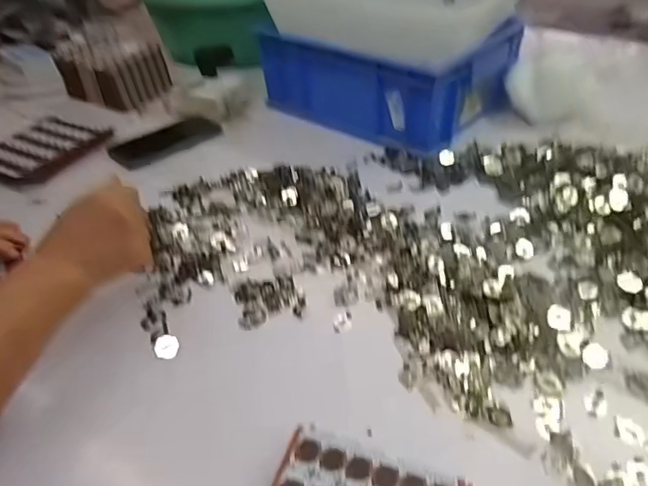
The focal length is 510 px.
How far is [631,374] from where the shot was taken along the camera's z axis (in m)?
0.425

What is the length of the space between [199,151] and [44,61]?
528 millimetres

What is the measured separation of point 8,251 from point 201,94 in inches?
15.37

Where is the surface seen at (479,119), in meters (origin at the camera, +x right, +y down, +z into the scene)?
(0.237, -0.188, 0.782)

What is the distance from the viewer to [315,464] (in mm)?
341

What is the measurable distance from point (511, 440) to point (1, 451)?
0.375 metres

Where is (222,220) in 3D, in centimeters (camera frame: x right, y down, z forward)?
(-12.2, -2.7, 61.9)

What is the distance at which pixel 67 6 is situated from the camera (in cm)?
116.5

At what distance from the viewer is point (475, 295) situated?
482 millimetres

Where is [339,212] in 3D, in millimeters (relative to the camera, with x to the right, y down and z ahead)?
(19, -36, 608)

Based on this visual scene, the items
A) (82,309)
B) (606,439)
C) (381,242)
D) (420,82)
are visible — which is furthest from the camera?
(420,82)

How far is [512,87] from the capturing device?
762 mm

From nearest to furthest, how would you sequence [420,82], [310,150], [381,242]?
[381,242] < [420,82] < [310,150]

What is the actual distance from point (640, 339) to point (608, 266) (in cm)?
8.7

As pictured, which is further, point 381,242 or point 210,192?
point 210,192

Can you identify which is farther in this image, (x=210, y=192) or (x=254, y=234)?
(x=210, y=192)

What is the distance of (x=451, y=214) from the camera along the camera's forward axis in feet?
1.998

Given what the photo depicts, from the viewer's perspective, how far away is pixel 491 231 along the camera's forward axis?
56.7 centimetres

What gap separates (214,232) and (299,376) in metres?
0.241

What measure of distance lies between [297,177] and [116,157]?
0.908 feet

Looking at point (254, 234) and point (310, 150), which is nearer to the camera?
point (254, 234)

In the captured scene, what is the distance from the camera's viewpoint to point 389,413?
16.00 inches

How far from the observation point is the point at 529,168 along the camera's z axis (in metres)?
0.654
